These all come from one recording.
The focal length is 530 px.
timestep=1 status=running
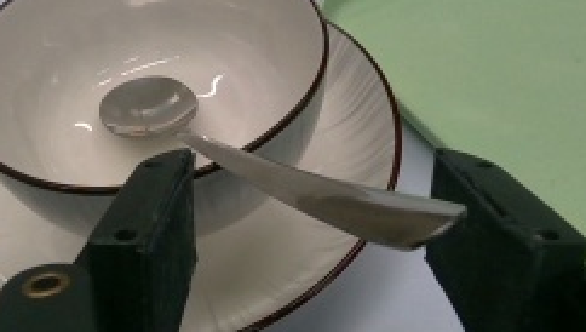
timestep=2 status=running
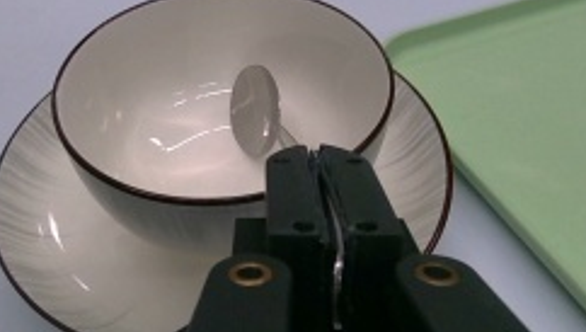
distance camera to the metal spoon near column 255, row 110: 8.2 inches.
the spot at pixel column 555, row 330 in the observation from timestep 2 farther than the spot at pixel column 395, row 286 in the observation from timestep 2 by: 4.6 inches.
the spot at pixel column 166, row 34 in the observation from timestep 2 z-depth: 8.3 inches.
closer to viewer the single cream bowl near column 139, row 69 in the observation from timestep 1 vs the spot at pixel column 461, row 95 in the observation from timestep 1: The single cream bowl near column 139, row 69 in the observation from timestep 1.
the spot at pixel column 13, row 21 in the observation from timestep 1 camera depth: 6.8 inches.
